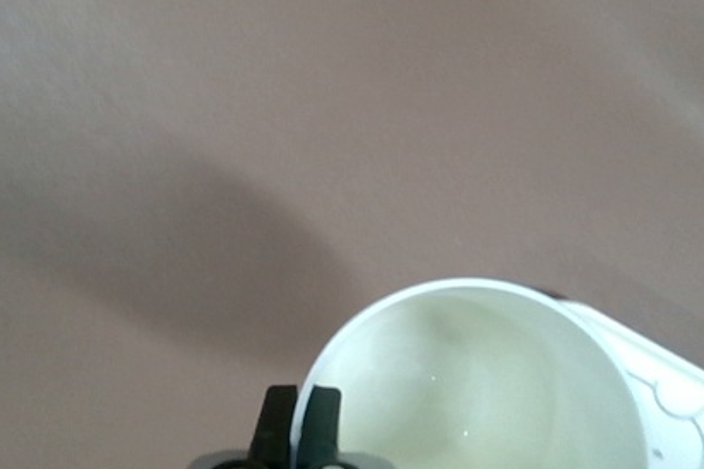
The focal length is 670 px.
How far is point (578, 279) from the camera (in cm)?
30.5
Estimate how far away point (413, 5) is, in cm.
30.2
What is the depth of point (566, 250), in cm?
30.5
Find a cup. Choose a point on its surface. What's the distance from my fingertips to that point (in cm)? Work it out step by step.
Where the fingertips would meet: at (301, 450), depth ≈ 16.4 cm
Cup: at (471, 379), depth ≈ 21.3 cm
Forward = object depth − fingertip depth = 21.3 − 16.4 = 4.9 cm
Right of the fingertips ≈ 5.2 cm
Down from the fingertips ≈ -0.5 cm
Straight-line distance = √(forward² + right² + down²) = √(4.9² + 5.2² + (-0.5)²) = 7.2 cm
